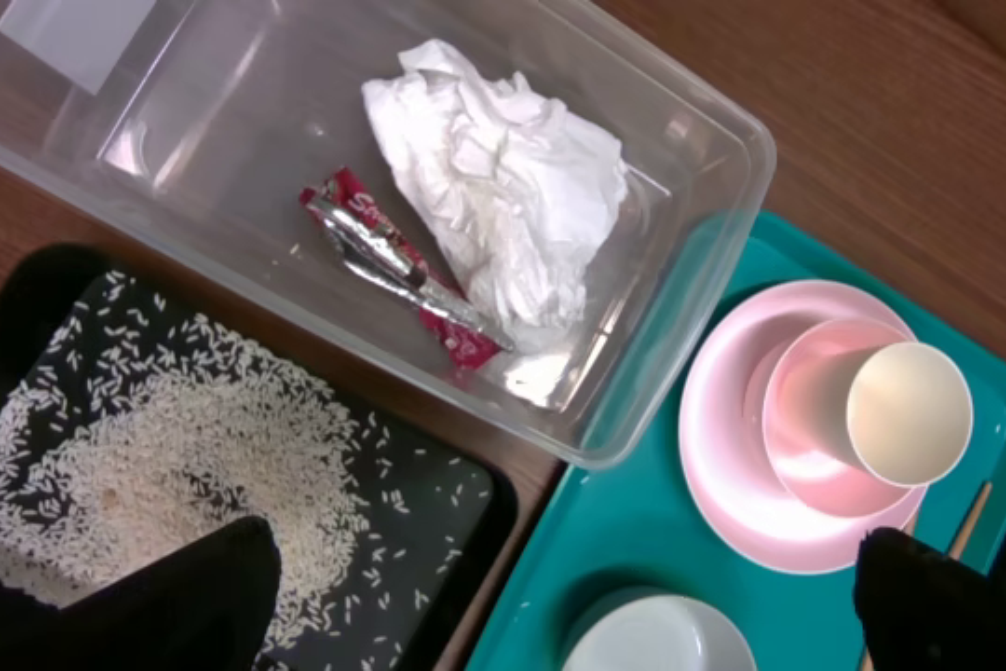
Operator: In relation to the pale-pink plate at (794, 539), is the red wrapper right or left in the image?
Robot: left
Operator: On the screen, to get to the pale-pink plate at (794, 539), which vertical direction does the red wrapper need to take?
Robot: down
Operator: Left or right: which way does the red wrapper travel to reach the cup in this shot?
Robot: right
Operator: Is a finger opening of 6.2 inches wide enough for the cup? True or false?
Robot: true
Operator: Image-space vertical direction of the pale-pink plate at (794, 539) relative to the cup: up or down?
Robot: down
